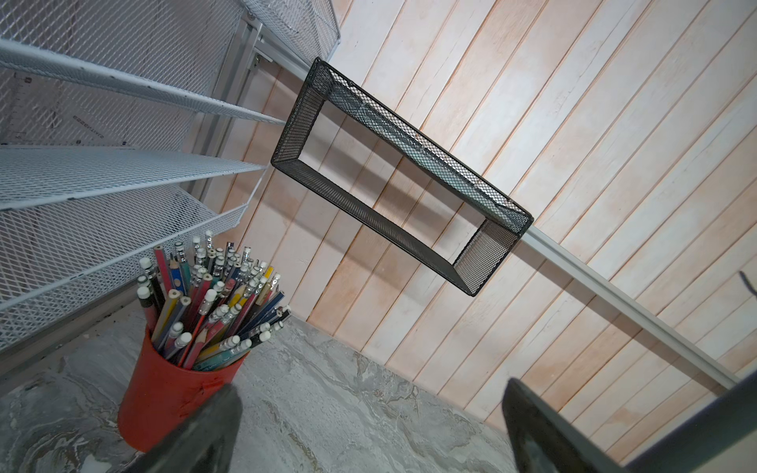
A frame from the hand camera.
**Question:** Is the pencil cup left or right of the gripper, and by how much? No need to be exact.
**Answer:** It's 18 centimeters left.

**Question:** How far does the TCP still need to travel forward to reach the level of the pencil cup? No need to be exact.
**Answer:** 9 centimeters in the pointing direction.

